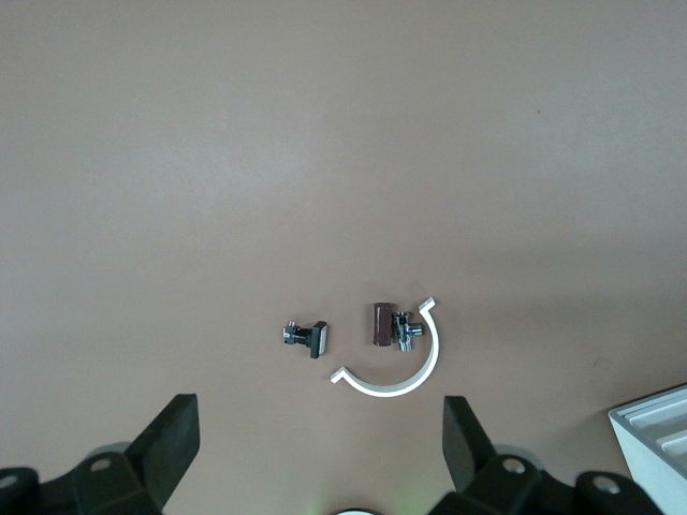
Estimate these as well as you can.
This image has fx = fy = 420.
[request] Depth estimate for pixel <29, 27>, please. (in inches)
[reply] That's 23.9 in.
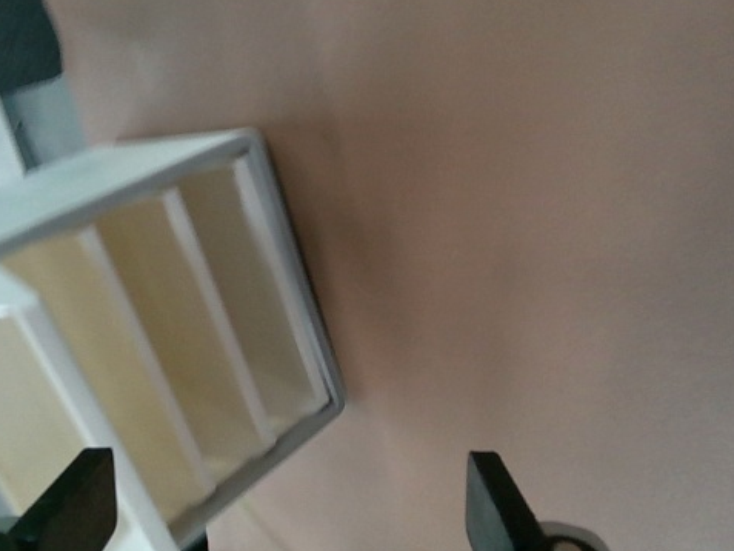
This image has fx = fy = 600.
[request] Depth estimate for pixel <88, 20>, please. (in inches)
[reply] That's 24.5 in.
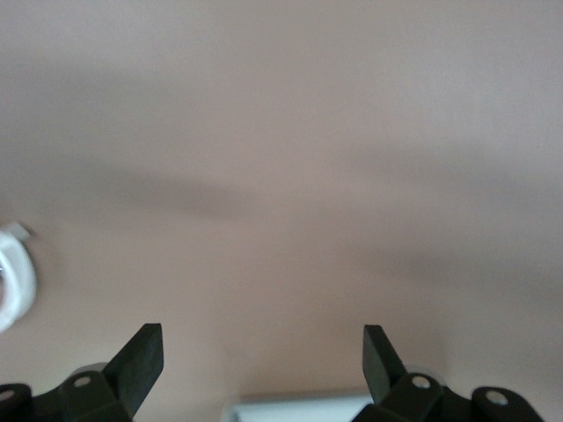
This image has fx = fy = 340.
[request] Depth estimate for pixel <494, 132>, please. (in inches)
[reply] That's 12.5 in.
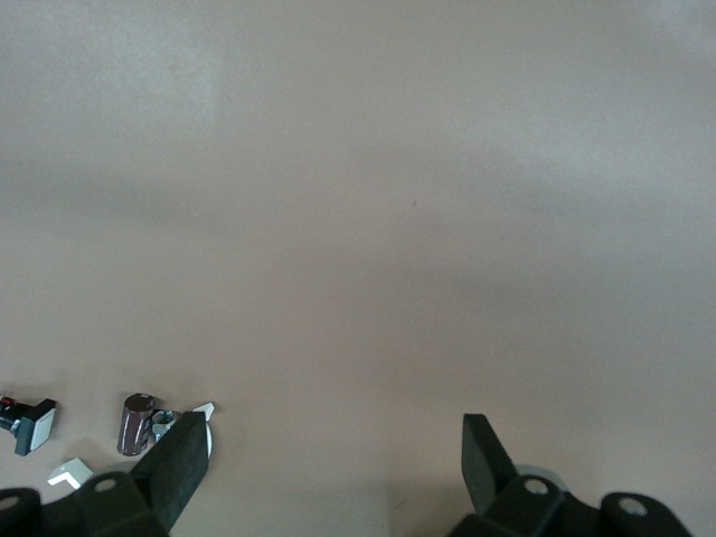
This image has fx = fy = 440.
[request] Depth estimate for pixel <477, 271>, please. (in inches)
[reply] That's 17.5 in.
